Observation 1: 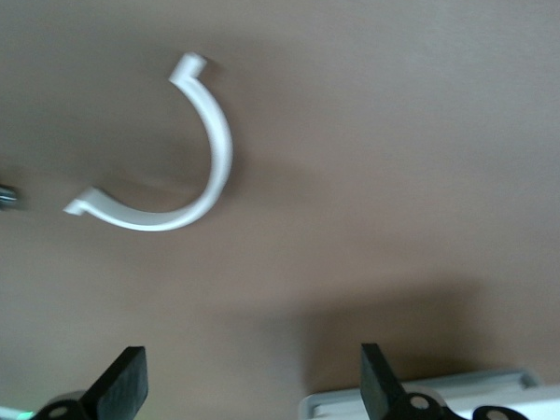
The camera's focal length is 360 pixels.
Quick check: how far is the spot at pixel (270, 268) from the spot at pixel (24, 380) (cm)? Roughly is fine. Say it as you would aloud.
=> Forty centimetres.
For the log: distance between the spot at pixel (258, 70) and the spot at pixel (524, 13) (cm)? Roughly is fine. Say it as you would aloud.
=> Twenty-one centimetres.
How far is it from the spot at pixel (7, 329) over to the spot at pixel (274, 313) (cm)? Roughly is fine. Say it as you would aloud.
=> Thirty-four centimetres.
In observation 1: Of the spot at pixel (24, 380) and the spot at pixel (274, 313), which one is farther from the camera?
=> The spot at pixel (24, 380).
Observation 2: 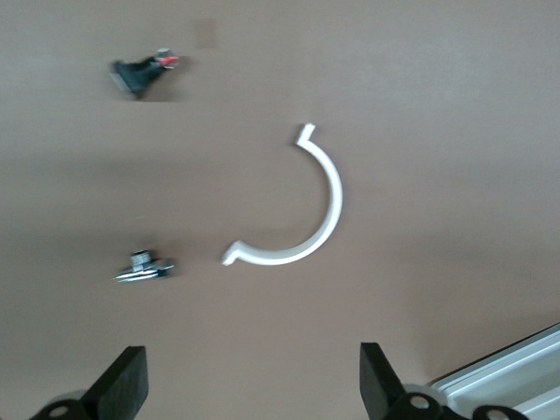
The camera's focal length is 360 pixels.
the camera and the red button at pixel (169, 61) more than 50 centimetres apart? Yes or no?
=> No.
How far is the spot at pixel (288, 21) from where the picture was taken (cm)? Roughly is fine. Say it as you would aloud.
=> Thirty-nine centimetres.
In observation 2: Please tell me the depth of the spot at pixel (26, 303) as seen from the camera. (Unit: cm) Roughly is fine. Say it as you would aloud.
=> Forty-six centimetres.
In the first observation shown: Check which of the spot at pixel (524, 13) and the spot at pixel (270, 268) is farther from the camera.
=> The spot at pixel (270, 268).
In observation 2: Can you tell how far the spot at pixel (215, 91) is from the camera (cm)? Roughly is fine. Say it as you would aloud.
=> Forty-one centimetres.
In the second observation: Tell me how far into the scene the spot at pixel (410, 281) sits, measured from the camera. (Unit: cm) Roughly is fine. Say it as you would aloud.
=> Forty-nine centimetres.
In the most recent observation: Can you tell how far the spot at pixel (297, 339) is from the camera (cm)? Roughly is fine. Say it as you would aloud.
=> Fifty centimetres.
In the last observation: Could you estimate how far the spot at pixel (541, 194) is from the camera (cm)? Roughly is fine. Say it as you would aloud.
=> Forty-seven centimetres.
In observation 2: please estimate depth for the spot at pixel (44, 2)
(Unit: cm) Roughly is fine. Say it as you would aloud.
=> Thirty-seven centimetres.
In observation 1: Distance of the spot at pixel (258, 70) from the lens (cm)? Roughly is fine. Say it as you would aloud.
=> Thirty centimetres.
